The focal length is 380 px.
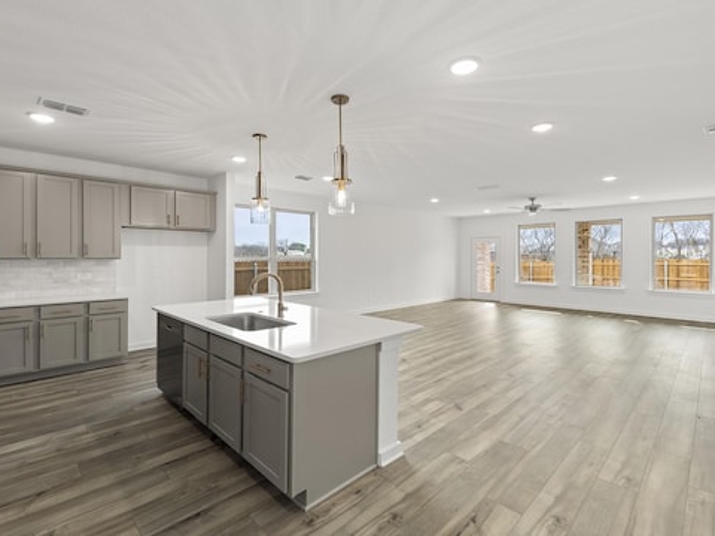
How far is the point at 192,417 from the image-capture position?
10.2 feet

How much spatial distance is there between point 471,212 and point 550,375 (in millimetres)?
6180

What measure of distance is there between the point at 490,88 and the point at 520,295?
851 cm

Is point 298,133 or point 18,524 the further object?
point 298,133

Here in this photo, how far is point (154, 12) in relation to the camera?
5.88 ft

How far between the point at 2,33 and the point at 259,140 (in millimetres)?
2008

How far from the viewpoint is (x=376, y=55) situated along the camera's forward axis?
7.22ft

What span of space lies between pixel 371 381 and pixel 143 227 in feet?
13.2

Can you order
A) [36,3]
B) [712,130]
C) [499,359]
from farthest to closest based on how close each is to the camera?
1. [499,359]
2. [712,130]
3. [36,3]

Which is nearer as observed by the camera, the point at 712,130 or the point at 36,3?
the point at 36,3

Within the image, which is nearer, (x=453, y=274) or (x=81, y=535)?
(x=81, y=535)

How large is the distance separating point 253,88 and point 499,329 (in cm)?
589

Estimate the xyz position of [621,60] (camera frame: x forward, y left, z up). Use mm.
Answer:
(2314, -1554, 1226)

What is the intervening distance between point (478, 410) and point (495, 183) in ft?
12.8

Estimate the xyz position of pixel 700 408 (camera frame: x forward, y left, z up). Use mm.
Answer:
(3530, -3057, -1257)

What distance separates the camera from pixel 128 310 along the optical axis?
4.94 metres

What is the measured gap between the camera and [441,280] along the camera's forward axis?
35.7ft

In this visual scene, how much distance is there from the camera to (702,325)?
751 centimetres

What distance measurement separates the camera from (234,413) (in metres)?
2.44

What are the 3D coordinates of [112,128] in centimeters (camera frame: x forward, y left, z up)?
(342, 226, 128)

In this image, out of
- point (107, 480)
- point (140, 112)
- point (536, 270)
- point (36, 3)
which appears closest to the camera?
point (36, 3)

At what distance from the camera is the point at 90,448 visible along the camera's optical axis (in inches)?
102

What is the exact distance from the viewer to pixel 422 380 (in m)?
4.13
